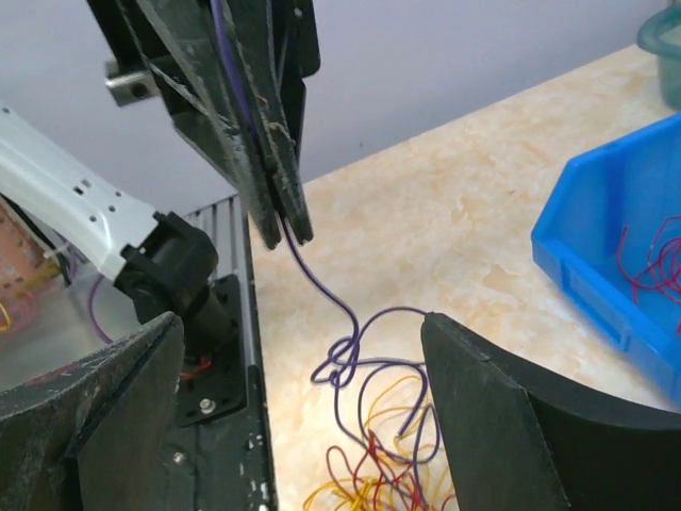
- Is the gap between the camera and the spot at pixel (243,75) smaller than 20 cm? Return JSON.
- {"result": true}
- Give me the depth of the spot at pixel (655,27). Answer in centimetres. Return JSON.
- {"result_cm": 54}
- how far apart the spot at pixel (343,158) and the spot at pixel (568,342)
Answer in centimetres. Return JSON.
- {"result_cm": 47}
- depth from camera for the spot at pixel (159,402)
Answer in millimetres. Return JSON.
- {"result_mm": 120}
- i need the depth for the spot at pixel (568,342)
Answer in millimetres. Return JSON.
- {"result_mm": 370}
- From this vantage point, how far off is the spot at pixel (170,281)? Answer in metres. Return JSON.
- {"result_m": 0.39}
